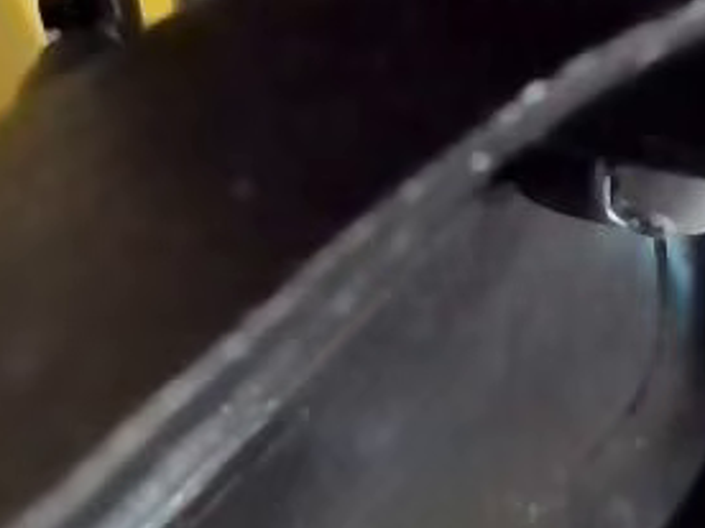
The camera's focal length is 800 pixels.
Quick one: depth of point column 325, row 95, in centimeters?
Approximately 6.8 centimeters
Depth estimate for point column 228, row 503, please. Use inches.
Approximately 3.9 inches
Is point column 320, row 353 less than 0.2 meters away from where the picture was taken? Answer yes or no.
Yes
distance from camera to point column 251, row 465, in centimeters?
Approximately 10.1 centimeters
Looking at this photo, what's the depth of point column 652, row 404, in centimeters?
Approximately 17.4 centimeters
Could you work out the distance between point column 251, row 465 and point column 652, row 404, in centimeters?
Approximately 10.7 centimeters
